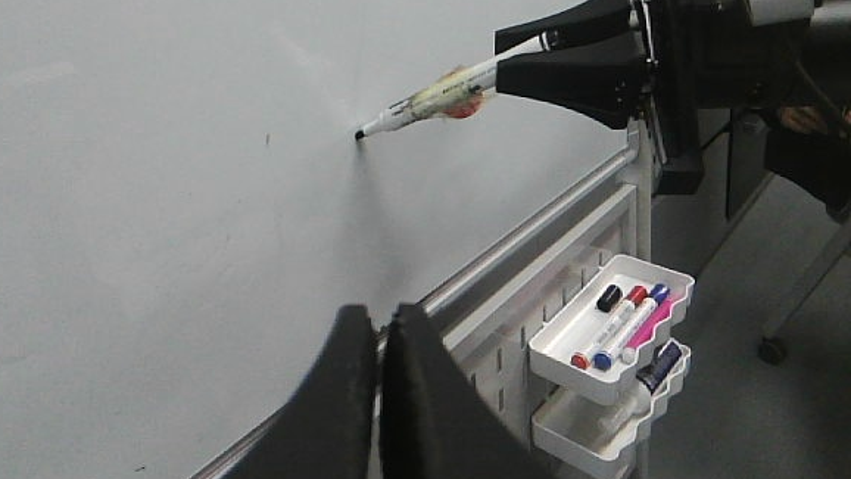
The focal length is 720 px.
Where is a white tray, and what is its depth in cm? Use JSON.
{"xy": [567, 333], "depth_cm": 70.6}
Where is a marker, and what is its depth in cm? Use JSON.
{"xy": [623, 311], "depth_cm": 72.7}
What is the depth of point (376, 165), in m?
0.458
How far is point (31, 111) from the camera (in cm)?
29.1
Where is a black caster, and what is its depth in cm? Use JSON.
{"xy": [770, 350], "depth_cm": 170.9}
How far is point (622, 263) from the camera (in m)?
0.797
